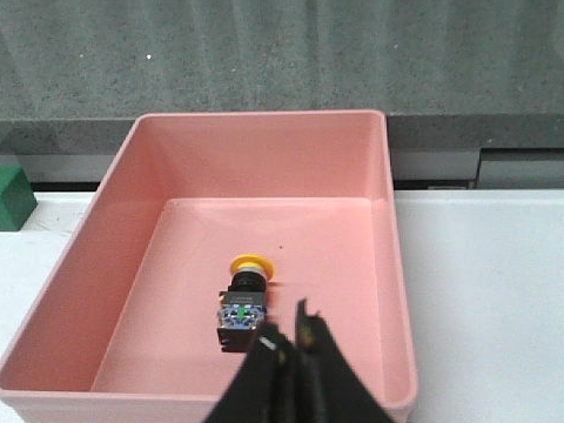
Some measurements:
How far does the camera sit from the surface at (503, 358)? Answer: approximately 43.8 cm
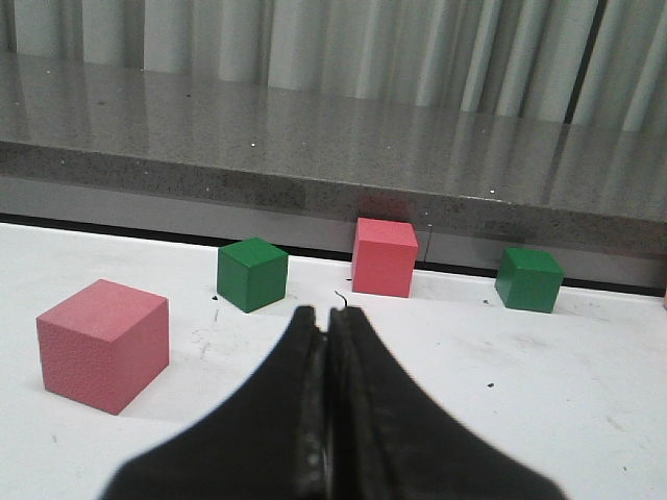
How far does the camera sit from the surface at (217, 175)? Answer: approximately 55.6 cm
